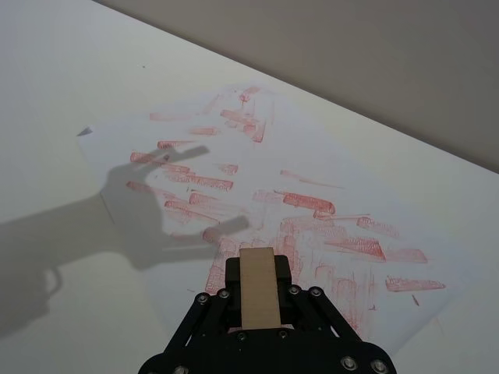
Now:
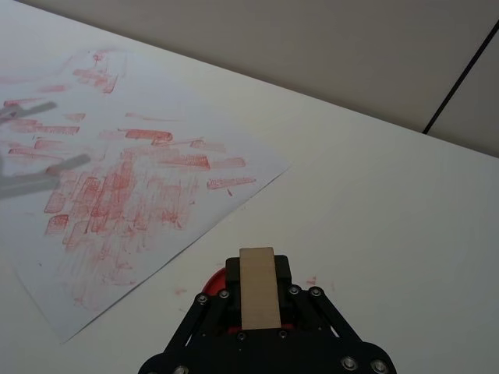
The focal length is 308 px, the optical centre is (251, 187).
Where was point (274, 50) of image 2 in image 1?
[449, 112]
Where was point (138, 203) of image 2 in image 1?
hidden
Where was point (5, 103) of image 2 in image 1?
[159, 143]
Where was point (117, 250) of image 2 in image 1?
hidden
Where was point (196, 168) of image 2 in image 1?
[370, 258]
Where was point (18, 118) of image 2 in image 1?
[171, 163]
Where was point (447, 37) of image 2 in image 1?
out of view
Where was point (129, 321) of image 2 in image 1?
out of view
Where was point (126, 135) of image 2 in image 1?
[284, 200]
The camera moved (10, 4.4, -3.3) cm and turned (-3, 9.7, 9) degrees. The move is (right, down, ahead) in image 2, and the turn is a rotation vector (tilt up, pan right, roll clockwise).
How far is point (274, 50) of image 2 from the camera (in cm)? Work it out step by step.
Match in image 1: (449, 112)
Lens distortion: small
With the camera's turn undone = (449, 112) rotated by (3, -9.7, -9) degrees = (371, 78)
Parallax in x = 371 - 274 = 97 px
Pixels from centre = 371 - 251 = 120 px
Depth = (focal length * move right - pixels from centre * move ahead) / parallax = (308 * 10 - 120 * (-3.3)) / 97 = (3080 - (-396)) / 97 = 3476 / 97 = 35.8 cm
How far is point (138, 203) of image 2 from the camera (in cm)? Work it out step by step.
Match in image 1: hidden, so can't triangulate
Depth ~ 23.7 cm
